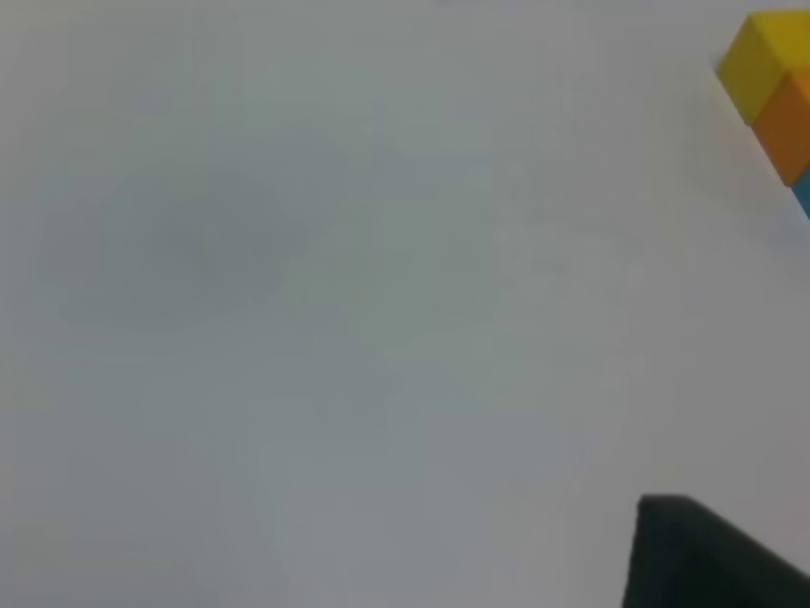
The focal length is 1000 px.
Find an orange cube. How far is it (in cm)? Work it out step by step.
Pixel: (782, 128)
Edge pixels: (781, 85), (781, 178)
Apparent span = 178 − 85 = 93 px
Actual span ≈ 4.3 cm
Distance from the camera = focal length × actual span ÷ apparent span = 1000 × 4.3 ÷ 93 = 46.2 cm
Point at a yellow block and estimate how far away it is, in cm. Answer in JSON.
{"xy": [771, 45], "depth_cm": 46.6}
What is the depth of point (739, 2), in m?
0.541
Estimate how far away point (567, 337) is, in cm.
41.4
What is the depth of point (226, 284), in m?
0.415
